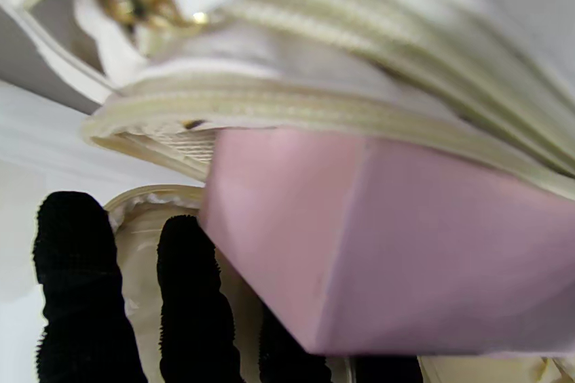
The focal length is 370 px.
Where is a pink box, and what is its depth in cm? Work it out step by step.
Pixel: (407, 255)
Edges: (406, 353), (433, 150)
Size in the image = √((433 - 406)² + (353 - 150)²) = 205 px
Real size ≈ 3.6 cm
Depth = focal length · real size / size in the image = 370 · 3.6 / 205 = 6.5 cm
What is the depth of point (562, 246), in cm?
7.7
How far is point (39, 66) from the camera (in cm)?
26.8
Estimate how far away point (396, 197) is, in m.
0.061
